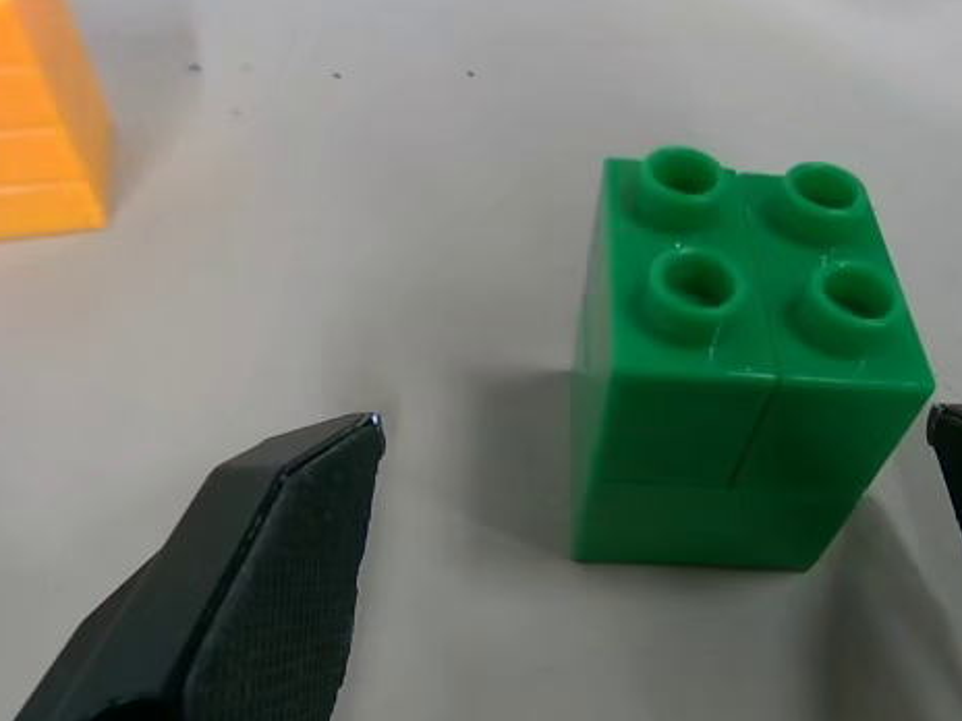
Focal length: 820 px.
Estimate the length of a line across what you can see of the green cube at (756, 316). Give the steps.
Physical size ~ 4.8 cm
Edges: (746, 566), (762, 175)
Size in the image = sqrt((762 - 746)**2 + (566 - 175)**2) = 391 px
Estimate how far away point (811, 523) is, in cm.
9.4
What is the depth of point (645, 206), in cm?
8.6
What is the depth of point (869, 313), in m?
0.084
